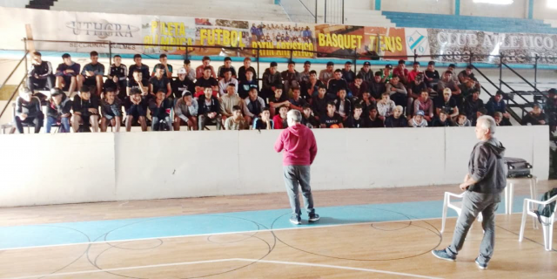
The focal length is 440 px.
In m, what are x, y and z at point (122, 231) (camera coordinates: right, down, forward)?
(-1.96, 1.15, 5.54)

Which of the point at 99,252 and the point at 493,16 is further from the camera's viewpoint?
the point at 493,16

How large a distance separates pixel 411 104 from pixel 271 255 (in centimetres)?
606

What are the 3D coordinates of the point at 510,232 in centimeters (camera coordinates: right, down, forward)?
(288, 115, 547)

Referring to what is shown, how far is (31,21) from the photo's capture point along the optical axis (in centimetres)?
934

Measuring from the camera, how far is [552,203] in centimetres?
476

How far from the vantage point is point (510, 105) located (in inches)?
439

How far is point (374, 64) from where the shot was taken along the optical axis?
37.6 feet

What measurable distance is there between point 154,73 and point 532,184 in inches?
265

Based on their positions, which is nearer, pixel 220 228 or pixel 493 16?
pixel 220 228

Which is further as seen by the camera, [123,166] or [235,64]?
[235,64]

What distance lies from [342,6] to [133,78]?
7512mm

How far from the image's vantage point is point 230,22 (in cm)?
1054

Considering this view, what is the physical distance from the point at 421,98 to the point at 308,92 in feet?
8.03

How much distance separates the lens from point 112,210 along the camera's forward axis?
6.76m

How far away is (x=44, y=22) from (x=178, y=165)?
15.5 ft

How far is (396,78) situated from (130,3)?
7.12m

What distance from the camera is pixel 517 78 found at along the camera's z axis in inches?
534

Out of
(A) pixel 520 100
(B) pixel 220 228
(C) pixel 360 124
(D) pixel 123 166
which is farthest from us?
(A) pixel 520 100

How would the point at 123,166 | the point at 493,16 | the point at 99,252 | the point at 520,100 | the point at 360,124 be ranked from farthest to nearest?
the point at 493,16, the point at 520,100, the point at 360,124, the point at 123,166, the point at 99,252

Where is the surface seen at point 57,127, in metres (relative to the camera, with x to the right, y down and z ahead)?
(-3.94, -0.21, 7.88)

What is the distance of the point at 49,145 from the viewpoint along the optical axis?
7.15 meters

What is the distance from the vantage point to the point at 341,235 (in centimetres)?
535
